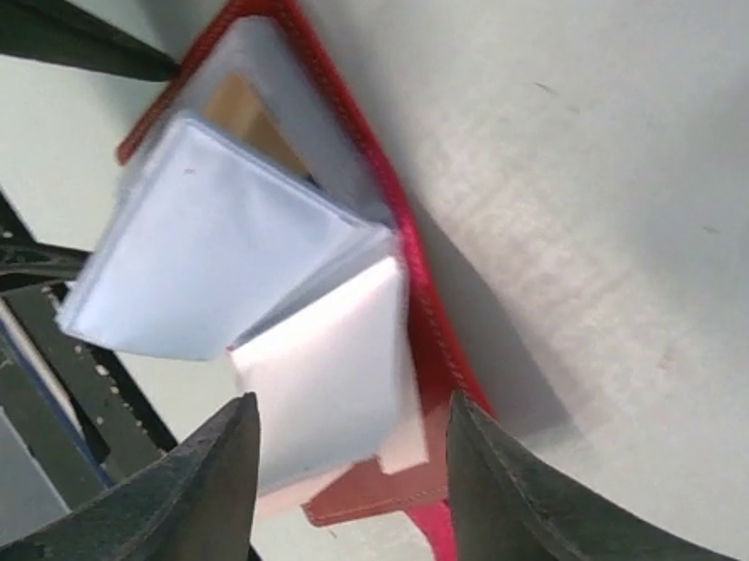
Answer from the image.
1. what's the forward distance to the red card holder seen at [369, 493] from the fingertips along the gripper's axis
28 mm
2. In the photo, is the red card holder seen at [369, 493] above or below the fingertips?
below
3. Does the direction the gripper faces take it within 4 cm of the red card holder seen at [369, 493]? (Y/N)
N
